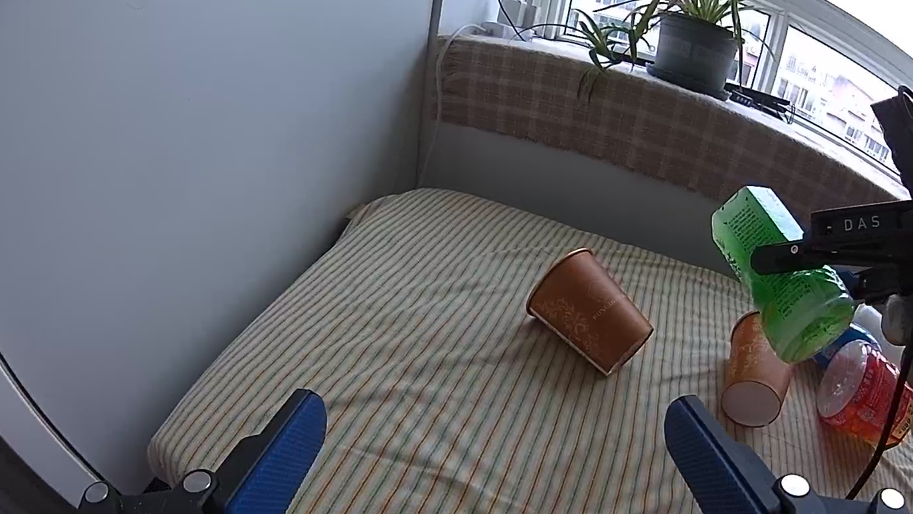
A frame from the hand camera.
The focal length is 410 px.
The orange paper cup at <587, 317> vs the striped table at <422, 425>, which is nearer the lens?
The striped table.
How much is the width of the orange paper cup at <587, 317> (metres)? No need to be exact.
Around 0.06 m.
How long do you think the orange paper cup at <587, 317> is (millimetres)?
Around 89 mm.
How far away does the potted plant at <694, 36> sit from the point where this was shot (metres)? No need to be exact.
Around 0.48 m.
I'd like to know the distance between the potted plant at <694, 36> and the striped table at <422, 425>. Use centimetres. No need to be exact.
Around 62 cm.
